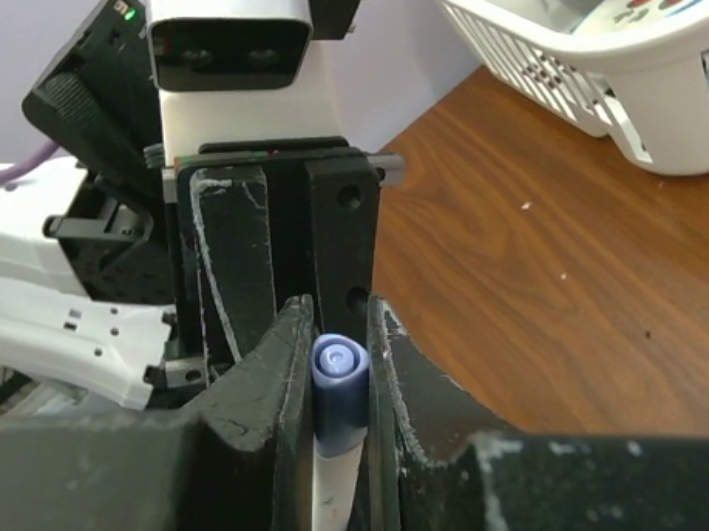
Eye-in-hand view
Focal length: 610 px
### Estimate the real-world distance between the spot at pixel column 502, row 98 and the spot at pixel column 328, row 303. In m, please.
0.518m

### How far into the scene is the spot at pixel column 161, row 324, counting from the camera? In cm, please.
44.5cm

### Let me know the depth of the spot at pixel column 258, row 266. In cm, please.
18.2cm

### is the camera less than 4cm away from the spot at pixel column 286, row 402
no

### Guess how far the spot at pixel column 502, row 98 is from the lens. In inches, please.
25.3in

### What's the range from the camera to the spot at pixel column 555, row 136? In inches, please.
22.2in

